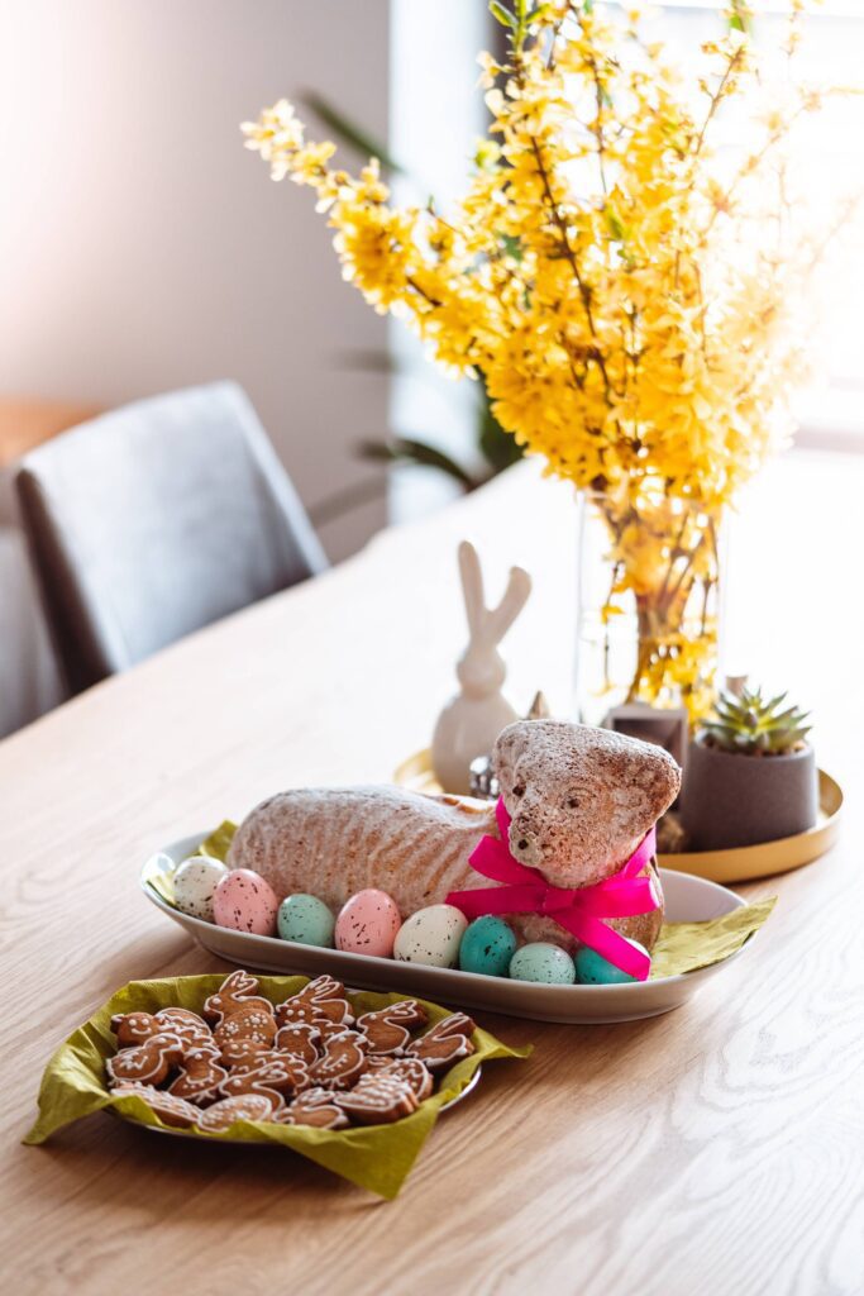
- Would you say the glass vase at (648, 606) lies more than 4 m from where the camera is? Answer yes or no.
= no
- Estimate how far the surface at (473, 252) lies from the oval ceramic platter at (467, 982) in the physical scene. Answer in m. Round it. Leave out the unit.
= 0.5
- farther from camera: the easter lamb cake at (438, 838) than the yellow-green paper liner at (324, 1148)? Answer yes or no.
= yes
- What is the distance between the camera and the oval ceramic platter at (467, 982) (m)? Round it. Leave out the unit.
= 1.4
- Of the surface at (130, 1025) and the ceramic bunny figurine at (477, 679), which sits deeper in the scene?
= ceramic bunny figurine at (477, 679)
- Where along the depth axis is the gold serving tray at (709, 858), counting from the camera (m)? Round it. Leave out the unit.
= 1.7
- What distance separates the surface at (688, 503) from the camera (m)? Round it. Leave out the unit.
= 1.7
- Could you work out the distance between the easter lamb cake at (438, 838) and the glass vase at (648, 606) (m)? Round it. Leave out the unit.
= 0.3
